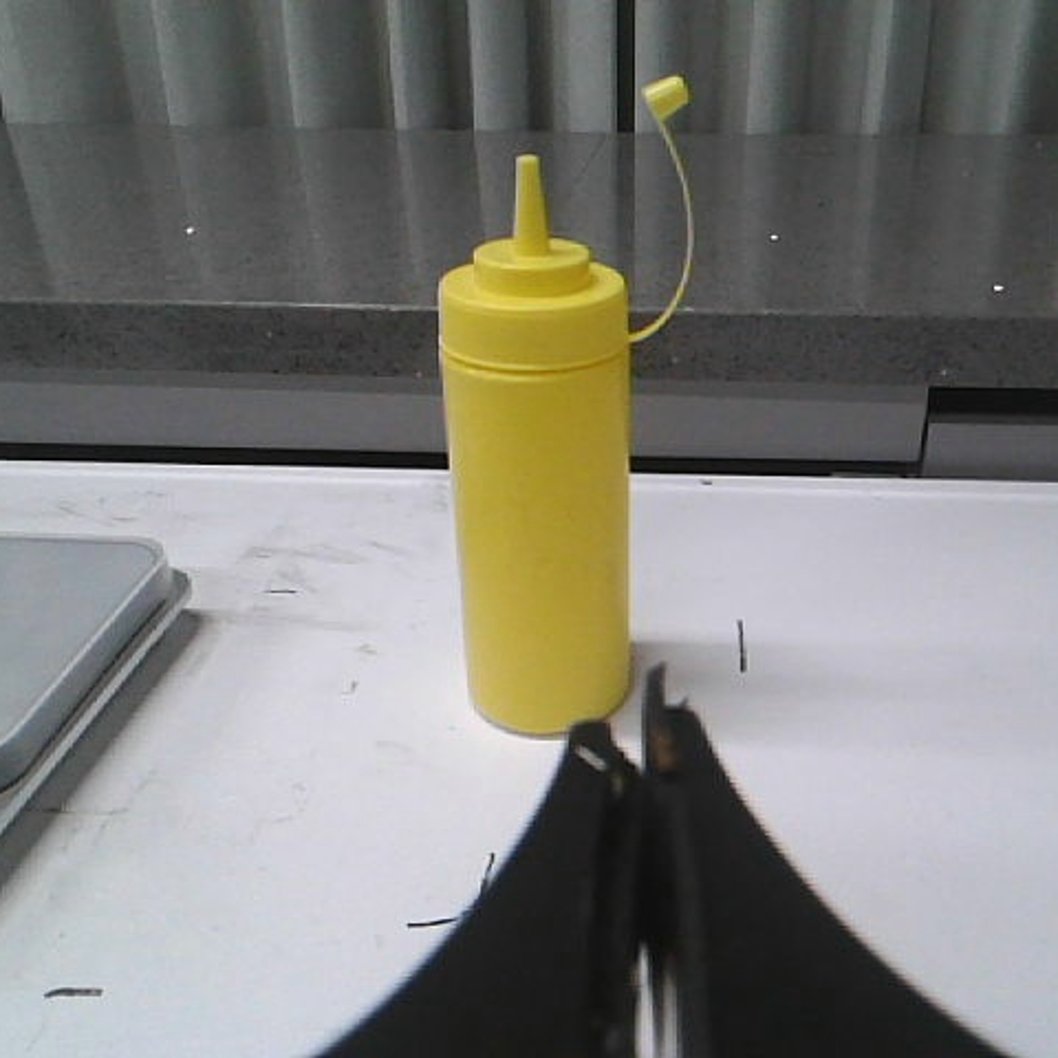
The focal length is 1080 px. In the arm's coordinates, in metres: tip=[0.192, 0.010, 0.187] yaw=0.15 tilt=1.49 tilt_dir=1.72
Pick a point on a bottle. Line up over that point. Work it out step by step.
Bottle: pixel (541, 501)
Spot straight below the gripper: below the picture
Offset right in the picture ≈ -0.032 m
Offset up in the picture ≈ 0.229 m
Picture right, in the arm's axes = (cos(yaw), sin(yaw)) = (cos(0.15), sin(0.15)) = (0.989, 0.149)
Picture up, in the arm's axes = (-sin(yaw), cos(yaw)) = (-0.149, 0.989)
Move = offset right · picture right + offset up · picture up = -0.032 · (0.989, 0.149) + 0.229 · (-0.149, 0.989) = (-0.066, 0.222) m
New position = tip + move = (0.192, 0.010) + (-0.066, 0.222) = (0.126, 0.232) m
Distance to move = √((-0.066)² + 0.222²) = 0.232 m
Lined up to begin with (within 0.02 m)? 0.232 ≥ 0.02, so no
